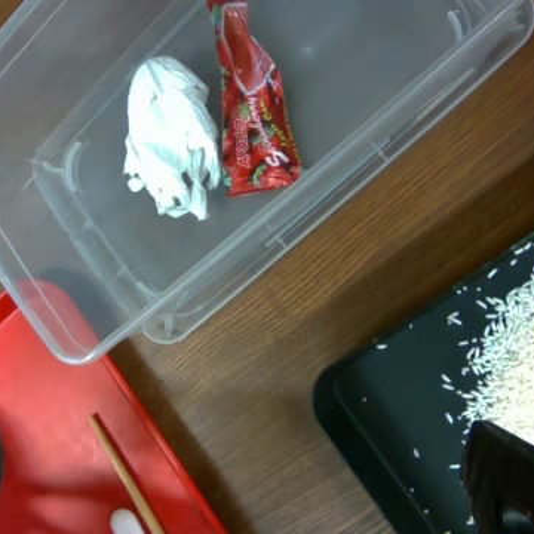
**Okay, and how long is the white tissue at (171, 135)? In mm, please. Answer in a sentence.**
Along its longest axis, the white tissue at (171, 135) measures 100 mm.

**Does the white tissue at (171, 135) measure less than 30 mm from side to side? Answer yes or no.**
No.

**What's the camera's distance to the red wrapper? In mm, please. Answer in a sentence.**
The red wrapper sits 299 mm from the camera.

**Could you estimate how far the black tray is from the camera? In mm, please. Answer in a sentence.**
Measured from the camera, the black tray is 306 mm away.

